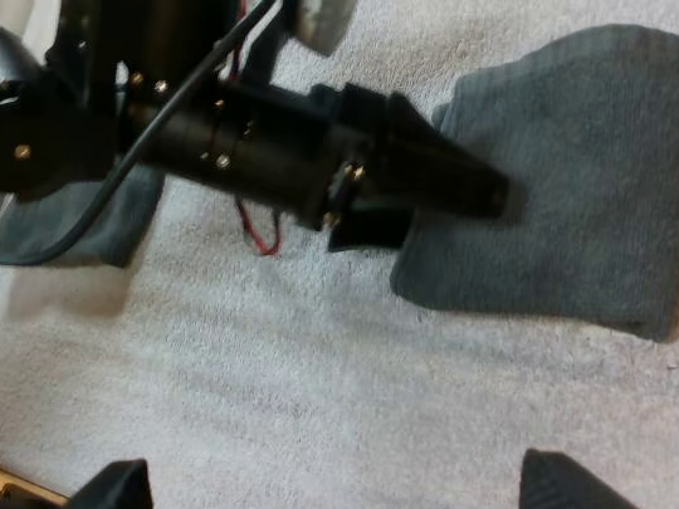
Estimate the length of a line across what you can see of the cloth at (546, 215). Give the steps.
Actual size ~ 12.8 cm
Opposite edges: (533, 313), (572, 36)
Size in pixels = sqrt((572 - 533)**2 + (313 - 36)**2) = 280 px
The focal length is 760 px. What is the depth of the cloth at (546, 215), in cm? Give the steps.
Distance = focal length * actual size / size in pixels = 760 * 12.8 / 280 = 34.7 cm
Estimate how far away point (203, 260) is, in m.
0.483
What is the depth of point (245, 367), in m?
0.446
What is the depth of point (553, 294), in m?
0.339
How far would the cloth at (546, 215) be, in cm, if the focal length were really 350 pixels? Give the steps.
Distance = focal length * actual size / size in pixels = 350 * 12.8 / 280 = 16.0 cm
